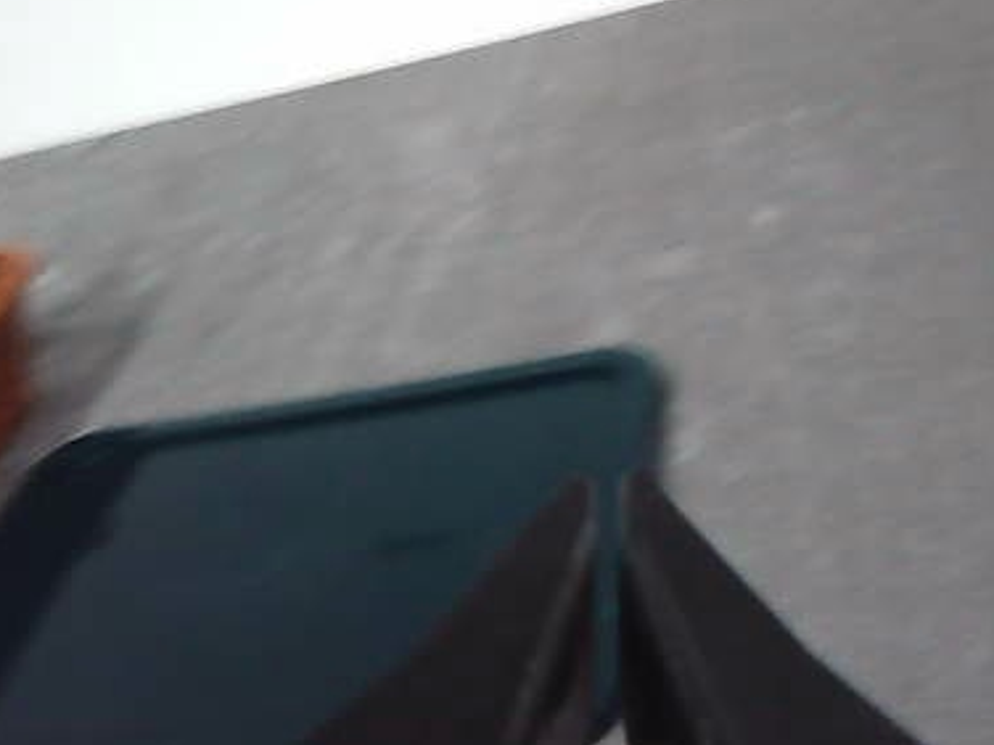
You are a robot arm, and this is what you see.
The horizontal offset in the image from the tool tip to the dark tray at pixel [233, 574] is 12.5 cm left.
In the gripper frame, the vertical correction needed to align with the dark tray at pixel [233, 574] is 18.5 cm down.
